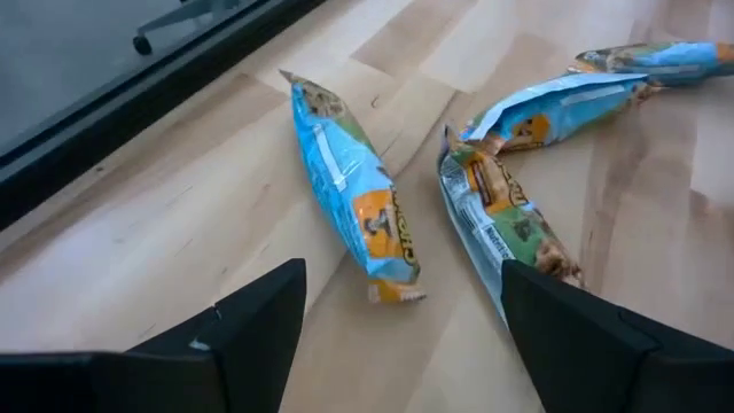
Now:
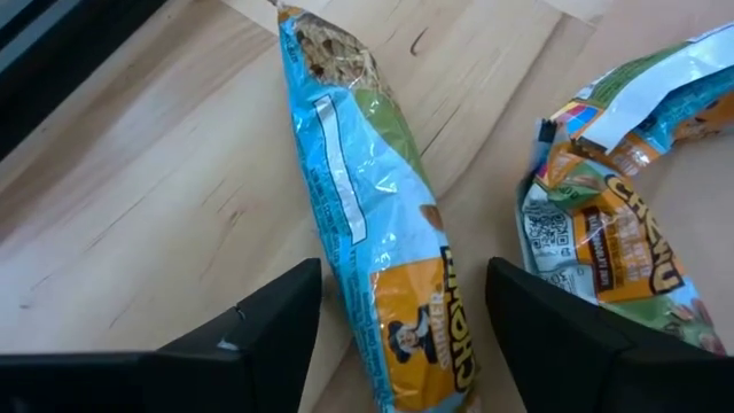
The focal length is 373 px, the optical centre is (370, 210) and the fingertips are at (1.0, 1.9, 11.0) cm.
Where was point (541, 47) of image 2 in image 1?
[446, 106]
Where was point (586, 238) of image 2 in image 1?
[473, 177]
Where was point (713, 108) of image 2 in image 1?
[531, 124]
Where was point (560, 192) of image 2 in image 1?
[457, 151]
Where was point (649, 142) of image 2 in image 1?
[500, 136]
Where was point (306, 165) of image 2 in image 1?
[307, 160]
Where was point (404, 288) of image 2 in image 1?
[370, 202]
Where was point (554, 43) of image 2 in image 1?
[452, 104]
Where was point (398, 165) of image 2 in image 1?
[363, 149]
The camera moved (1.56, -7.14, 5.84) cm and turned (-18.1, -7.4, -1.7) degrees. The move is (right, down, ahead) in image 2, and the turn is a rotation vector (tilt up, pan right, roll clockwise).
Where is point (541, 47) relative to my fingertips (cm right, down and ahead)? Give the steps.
Match in image 1: (446, 106)
Lens distortion: small
Corrected for the turn = (446, 106) rotated by (18.1, 7.4, 1.7) degrees = (521, -43)
Parallax in y = -43 - 47 = -90 px
Pixels from centre = -43 - 210 = -253 px
Depth = (focal length * move down - pixels from centre * move ahead) / parallax = (373 * (-7.14) - (-253) * 5.84) / (-90) = (-2663.22 - (-1477.52)) / (-90) = -1185.7 / (-90) = 13.2 cm
Right of the camera = (x - centre x) * depth / focal length = (541 - 370) * 13.2 / 373 = 6.1 cm
Down from the camera = (y - centre y) * depth / focal length = (47 - 210) * 13.2 / 373 = -5.8 cm
Offset = (right, down, depth) - fingertips = (6.1, -5.8, 13.2) - (1.0, 1.9, 11.0) = (5.1, -7.7, 2.2) cm
Would the fingertips close on that exact spot? no
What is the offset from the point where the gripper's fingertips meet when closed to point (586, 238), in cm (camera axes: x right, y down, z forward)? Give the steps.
Match in image 1: (473, 177)
Lens distortion: small
Corrected for the turn = (473, 177) rotated by (18.1, 7.4, 1.7) degrees = (542, 50)
Parallax in y = 50 - 238 = -188 px
Pixels from centre = 50 - 210 = -160 px
Depth = (focal length * move down - pixels from centre * move ahead) / parallax = (373 * (-7.14) - (-160) * 5.84) / (-188) = (-2663.22 - (-934.4)) / (-188) = -1728.82 / (-188) = 9.2 cm
Right of the camera = (x - centre x) * depth / focal length = (586 - 370) * 9.2 / 373 = 5.3 cm
Down from the camera = (y - centre y) * depth / focal length = (238 - 210) * 9.2 / 373 = 0.7 cm
Offset = (right, down, depth) - fingertips = (5.3, 0.7, 9.2) - (1.0, 1.9, 11.0) = (4.3, -1.2, -1.8) cm
Would the fingertips close on that exact spot? maybe
